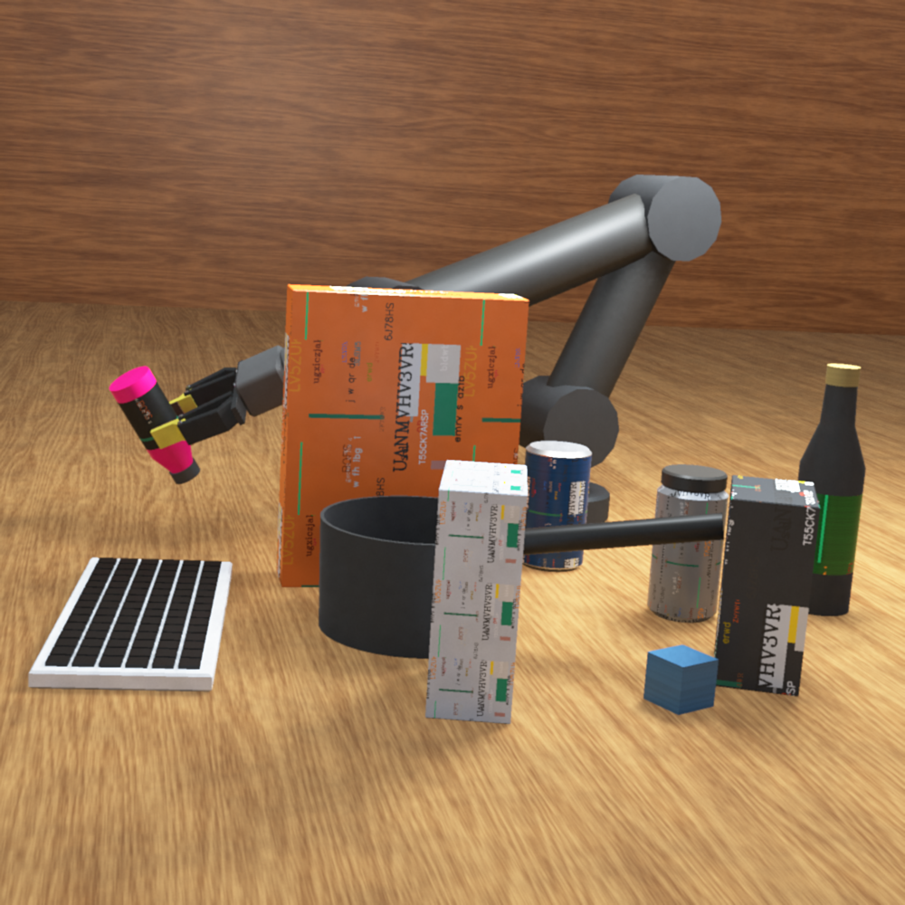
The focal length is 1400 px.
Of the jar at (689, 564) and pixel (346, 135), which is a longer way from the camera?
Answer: Pixel (346, 135).
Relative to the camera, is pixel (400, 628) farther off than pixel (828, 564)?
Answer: No.
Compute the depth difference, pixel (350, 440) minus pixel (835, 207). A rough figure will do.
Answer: -281 cm.
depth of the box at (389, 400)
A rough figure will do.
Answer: 127 cm.
